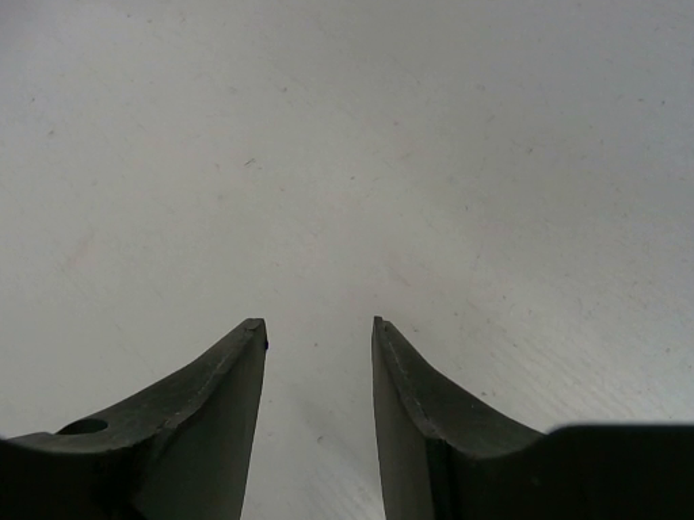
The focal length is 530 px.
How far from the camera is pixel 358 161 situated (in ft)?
0.86

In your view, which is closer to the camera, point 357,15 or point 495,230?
point 495,230

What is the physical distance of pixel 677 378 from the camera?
199mm

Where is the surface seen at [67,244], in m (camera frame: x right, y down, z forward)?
(-0.159, -0.009, 0.298)

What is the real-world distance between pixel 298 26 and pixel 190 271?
0.490 feet

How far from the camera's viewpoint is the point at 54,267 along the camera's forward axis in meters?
0.29

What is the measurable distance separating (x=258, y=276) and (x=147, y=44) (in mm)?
177

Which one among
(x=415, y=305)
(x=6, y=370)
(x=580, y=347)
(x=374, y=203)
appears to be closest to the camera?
(x=580, y=347)

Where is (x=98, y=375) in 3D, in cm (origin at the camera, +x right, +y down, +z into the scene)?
(-12.7, 5.9, 26.7)

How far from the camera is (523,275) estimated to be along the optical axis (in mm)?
226

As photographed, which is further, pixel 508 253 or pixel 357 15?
pixel 357 15

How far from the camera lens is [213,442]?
8.9 centimetres

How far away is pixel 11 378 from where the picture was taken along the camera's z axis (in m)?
0.28

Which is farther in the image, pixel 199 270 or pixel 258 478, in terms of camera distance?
pixel 199 270

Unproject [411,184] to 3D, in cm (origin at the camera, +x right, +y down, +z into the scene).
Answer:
(3.0, -3.5, 25.2)

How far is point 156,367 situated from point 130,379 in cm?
1.5

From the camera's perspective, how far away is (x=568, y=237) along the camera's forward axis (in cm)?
22.6

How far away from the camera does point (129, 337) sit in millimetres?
268

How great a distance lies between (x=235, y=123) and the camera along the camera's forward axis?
11.45 inches

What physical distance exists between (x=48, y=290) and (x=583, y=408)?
276 millimetres

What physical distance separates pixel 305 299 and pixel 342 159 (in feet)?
0.24

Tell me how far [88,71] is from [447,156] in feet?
0.78

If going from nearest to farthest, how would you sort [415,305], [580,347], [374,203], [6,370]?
[580,347]
[415,305]
[374,203]
[6,370]
